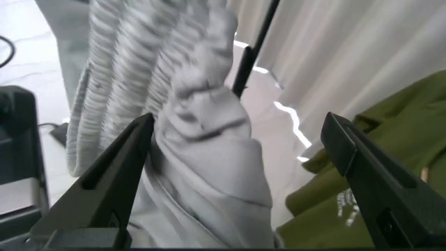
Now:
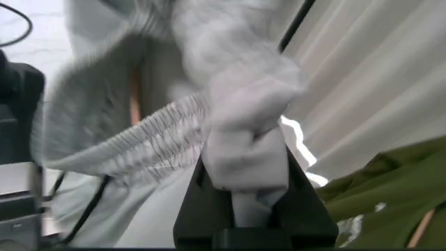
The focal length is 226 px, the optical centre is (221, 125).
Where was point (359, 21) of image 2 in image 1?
out of view
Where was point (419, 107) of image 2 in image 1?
[409, 73]
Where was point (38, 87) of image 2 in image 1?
[29, 106]
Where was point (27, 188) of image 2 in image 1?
[32, 203]
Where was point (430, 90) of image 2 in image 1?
[417, 55]
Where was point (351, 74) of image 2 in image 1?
[339, 51]
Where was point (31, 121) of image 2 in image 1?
[27, 139]
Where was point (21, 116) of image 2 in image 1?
[16, 135]
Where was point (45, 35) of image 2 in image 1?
[33, 58]
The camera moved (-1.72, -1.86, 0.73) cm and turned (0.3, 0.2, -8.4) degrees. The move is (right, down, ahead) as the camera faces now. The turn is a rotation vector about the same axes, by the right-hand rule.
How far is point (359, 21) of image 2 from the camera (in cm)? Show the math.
In image 1: out of view, so can't triangulate
Depth by eye: about 104.2 cm
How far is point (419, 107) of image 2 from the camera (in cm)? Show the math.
In image 1: (409, 73)
Lens distortion: small
With the camera's turn undone = (409, 73) rotated by (-0.3, -0.2, 8.4) degrees = (413, 102)
Shift in x = 413 - 419 = -6 px, too small to triangulate
Depth by eye: about 86.9 cm
